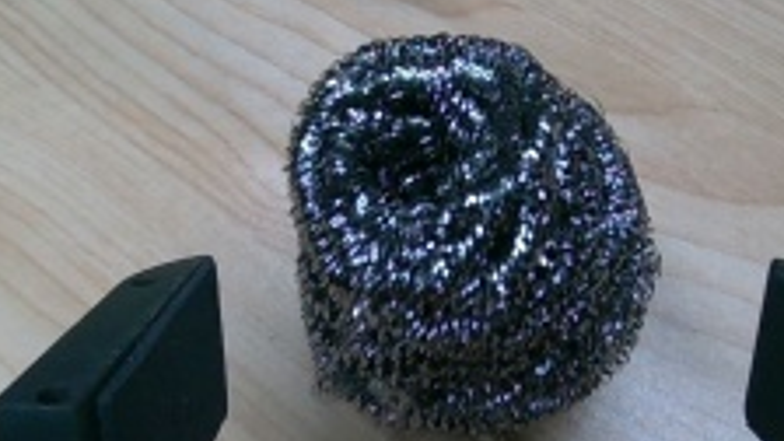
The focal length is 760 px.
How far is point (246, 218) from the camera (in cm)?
15.8
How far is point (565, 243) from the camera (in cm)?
10.2
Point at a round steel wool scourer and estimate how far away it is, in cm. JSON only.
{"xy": [481, 253], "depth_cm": 9.7}
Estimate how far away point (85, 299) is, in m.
0.149
